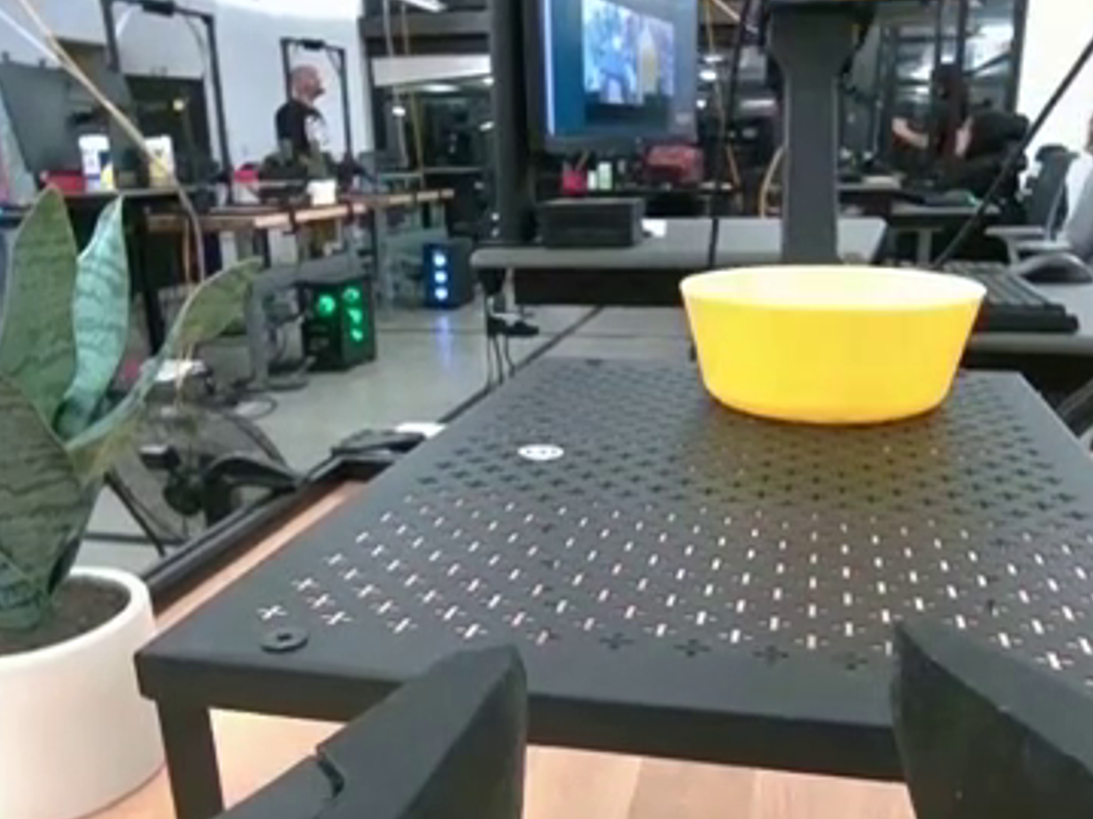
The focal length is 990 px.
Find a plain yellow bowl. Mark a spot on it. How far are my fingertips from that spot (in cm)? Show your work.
Where the fingertips would meet: at (699, 657), depth ~ 11.0 cm
Plain yellow bowl: at (826, 339), depth ~ 36.4 cm
Ahead = object depth - fingertip depth = 36.4 - 11.0 = 25.4 cm
Right of the fingertips ~ 7.1 cm
Down from the fingertips ~ -7.3 cm
Distance = sqrt(ahead**2 + right**2 + down**2) = sqrt(25.4**2 + 7.1**2 + (-7.3)**2) = 27.4 cm
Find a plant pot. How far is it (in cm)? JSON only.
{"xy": [35, 729], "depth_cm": 37.2}
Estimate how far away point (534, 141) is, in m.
1.05
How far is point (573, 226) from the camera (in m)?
1.10
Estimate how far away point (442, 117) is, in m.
4.50
